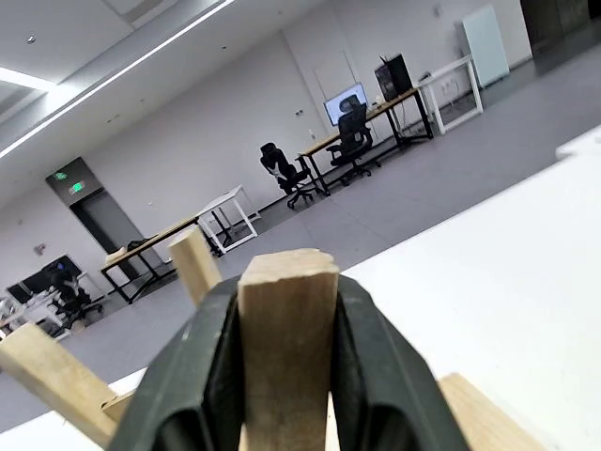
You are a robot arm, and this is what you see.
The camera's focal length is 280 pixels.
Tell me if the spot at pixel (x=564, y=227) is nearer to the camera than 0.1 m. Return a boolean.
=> False
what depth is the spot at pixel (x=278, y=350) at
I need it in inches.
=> 2.8 in
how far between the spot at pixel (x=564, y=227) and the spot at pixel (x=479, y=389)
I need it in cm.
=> 22.9 cm
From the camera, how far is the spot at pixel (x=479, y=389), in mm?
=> 232 mm
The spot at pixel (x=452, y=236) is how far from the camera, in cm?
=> 41.5 cm
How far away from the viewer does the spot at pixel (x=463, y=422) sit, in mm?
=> 211 mm
